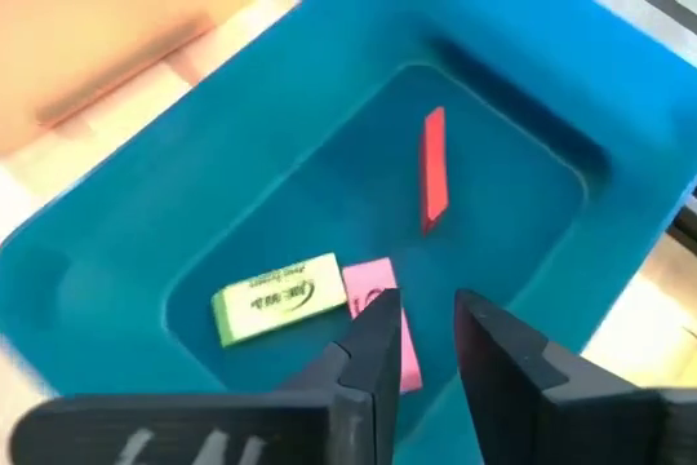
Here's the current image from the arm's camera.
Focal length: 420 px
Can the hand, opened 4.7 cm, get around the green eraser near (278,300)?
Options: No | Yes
Yes
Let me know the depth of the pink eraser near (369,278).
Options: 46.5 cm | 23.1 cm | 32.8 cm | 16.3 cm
16.3 cm
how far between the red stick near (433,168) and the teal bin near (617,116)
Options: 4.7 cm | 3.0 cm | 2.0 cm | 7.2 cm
7.2 cm
